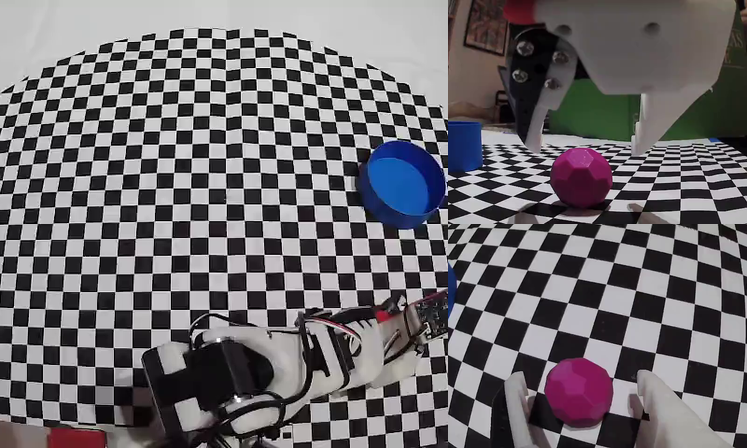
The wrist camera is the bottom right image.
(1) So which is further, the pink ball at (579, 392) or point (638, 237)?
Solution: point (638, 237)
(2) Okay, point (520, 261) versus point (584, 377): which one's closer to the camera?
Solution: point (584, 377)
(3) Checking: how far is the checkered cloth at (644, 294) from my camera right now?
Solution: 16.7 cm
